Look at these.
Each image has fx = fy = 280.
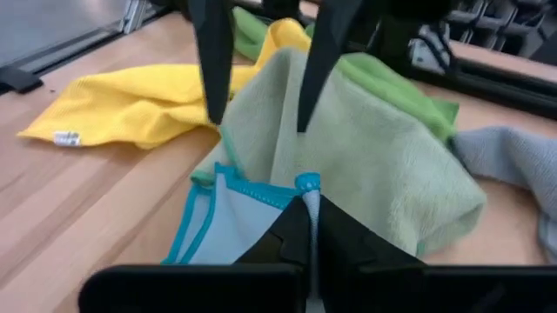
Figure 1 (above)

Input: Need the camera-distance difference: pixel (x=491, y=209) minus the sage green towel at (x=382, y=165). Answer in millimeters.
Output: 48 millimetres
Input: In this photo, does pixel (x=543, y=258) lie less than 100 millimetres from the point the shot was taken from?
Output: no
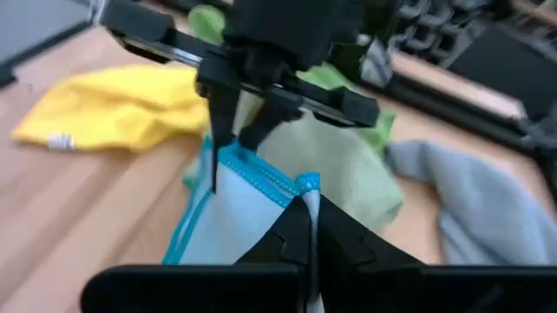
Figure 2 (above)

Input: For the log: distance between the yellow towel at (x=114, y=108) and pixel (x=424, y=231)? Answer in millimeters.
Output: 380 millimetres
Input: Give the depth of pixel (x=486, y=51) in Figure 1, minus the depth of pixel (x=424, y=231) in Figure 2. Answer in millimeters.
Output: 150 millimetres
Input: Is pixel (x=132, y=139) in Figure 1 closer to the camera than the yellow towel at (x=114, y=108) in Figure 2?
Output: yes
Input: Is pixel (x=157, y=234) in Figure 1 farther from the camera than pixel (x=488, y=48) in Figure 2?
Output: no
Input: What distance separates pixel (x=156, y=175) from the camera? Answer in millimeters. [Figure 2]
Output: 286 millimetres
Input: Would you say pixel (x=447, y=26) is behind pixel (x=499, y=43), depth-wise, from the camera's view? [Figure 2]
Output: yes
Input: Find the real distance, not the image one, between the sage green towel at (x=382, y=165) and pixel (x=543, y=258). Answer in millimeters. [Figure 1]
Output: 157 millimetres
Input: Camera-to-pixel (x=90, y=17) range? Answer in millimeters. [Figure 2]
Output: 412 millimetres
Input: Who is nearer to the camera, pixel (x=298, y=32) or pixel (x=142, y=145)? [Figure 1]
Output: pixel (x=142, y=145)
